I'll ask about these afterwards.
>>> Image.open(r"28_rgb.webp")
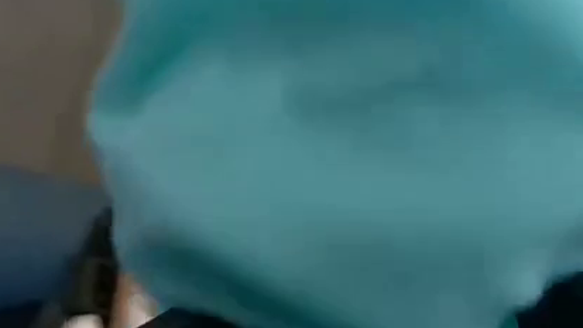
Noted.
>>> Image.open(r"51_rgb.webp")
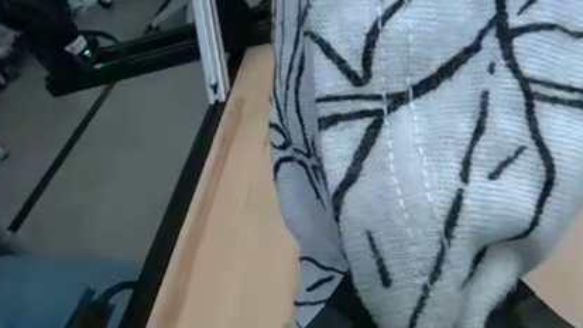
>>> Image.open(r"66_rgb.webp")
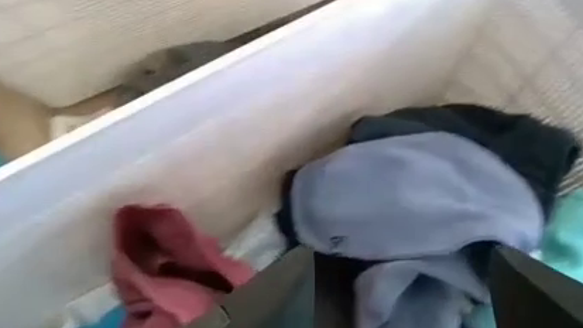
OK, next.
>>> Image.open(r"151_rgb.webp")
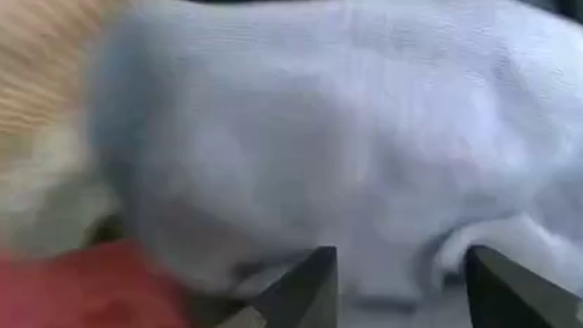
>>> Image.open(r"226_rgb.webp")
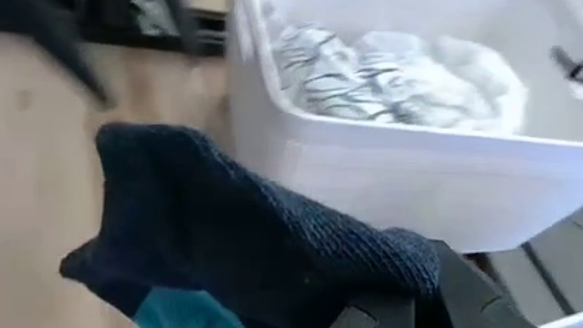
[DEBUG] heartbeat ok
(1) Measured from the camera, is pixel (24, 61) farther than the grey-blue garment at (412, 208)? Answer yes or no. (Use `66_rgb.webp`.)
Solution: Yes
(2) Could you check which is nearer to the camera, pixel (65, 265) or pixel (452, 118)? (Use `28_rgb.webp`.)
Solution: Pixel (452, 118)
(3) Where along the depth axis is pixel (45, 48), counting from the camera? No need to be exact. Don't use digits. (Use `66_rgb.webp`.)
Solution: Three hundred twenty-six millimetres
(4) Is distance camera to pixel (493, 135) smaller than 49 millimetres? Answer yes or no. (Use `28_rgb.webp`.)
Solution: No
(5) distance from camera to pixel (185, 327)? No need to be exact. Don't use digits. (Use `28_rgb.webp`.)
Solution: Sixty-nine millimetres
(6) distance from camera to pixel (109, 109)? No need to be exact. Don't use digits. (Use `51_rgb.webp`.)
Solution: Two thousand six hundred forty-three millimetres
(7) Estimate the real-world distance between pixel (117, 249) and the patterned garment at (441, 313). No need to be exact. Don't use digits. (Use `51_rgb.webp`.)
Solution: One thousand eight hundred five millimetres
